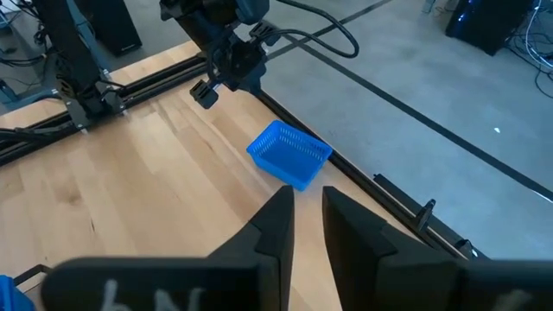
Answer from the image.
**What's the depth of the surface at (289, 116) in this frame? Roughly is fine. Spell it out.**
Seventy-four centimetres.

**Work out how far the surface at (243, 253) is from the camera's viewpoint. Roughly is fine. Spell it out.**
Six centimetres.

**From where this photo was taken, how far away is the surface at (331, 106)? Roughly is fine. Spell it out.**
Two hundred three centimetres.

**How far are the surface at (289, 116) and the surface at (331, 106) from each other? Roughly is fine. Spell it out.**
One hundred thirty-seven centimetres.

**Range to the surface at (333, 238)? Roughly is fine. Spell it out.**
Nine centimetres.

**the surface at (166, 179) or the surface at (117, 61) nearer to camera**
The surface at (166, 179).

